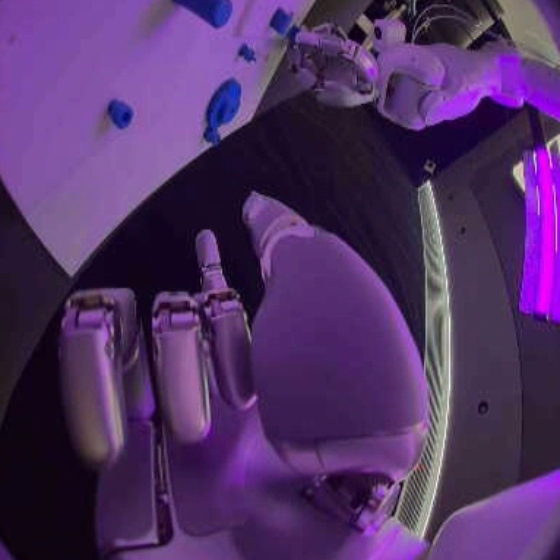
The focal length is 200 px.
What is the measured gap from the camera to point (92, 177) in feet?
0.34

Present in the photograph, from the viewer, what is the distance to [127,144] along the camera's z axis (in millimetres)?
120

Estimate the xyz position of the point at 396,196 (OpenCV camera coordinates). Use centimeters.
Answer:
(122.5, -67.8, 179.4)

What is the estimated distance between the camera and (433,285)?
1854mm

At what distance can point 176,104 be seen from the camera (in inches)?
5.65

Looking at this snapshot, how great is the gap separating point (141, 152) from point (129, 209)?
6.9 cm

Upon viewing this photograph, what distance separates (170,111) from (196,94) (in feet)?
0.12

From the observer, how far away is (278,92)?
0.39 metres

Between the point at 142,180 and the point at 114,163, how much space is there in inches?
2.38

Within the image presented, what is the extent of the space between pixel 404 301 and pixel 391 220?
568mm

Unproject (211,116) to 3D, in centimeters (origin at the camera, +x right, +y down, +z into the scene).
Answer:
(-8.4, -16.5, 20.5)

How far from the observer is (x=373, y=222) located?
131.2 cm

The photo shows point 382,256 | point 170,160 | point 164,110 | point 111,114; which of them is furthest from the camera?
point 382,256

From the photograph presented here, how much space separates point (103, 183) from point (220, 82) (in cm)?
15.8

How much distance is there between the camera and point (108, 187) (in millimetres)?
129

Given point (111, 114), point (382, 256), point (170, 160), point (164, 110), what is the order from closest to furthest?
point (111, 114)
point (164, 110)
point (170, 160)
point (382, 256)

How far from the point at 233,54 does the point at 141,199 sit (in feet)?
0.57

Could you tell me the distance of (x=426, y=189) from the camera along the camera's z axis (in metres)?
2.44

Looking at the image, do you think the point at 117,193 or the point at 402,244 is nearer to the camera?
the point at 117,193

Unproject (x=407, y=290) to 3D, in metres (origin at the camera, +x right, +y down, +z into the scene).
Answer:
(1.115, 0.077, 1.541)

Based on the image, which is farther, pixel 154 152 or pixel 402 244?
pixel 402 244

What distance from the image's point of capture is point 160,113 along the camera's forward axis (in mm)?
132

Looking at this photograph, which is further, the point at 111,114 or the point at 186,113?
the point at 186,113
